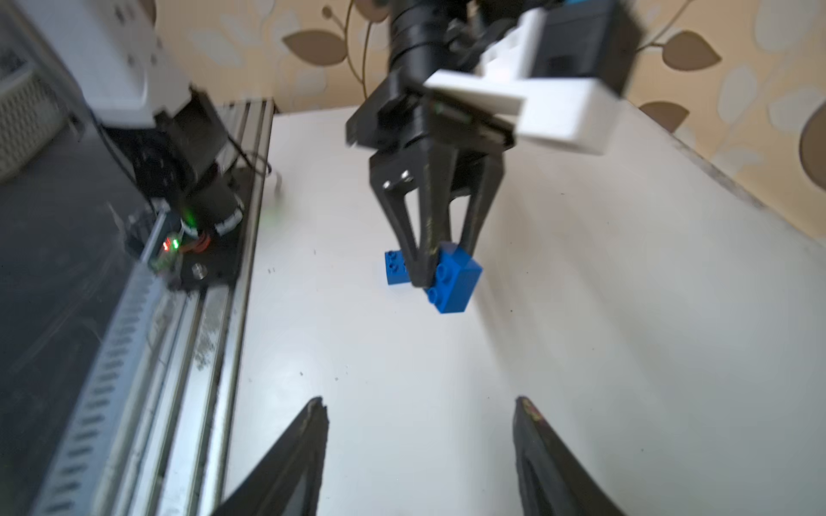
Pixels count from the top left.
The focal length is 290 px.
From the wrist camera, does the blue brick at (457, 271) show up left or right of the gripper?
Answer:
right
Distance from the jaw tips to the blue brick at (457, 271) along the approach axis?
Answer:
around 0.078 m
